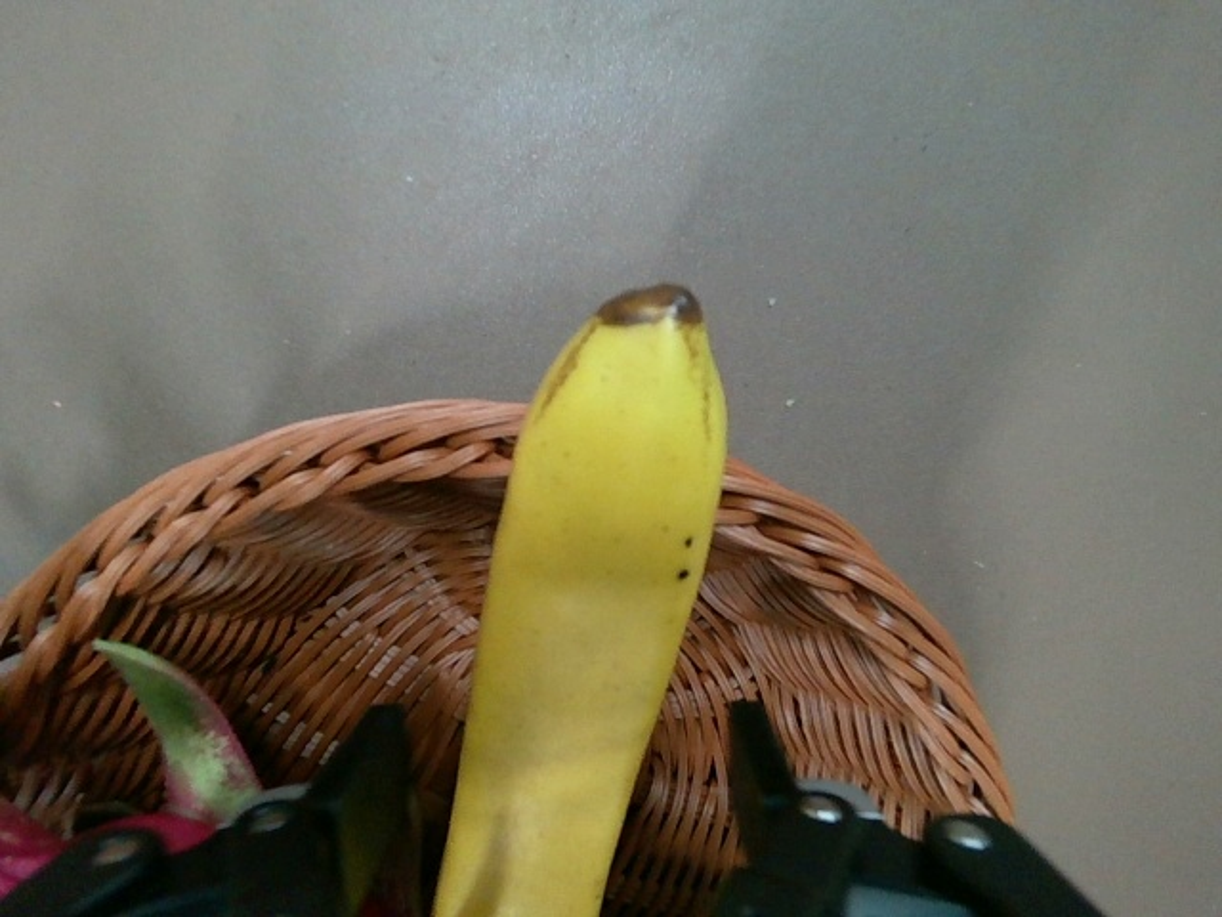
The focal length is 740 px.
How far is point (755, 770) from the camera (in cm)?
12.5
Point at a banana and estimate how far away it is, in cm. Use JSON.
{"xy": [604, 533], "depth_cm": 10.4}
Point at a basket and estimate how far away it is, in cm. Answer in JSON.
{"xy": [302, 564], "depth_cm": 17.4}
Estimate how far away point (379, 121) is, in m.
0.195
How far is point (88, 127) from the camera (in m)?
0.189
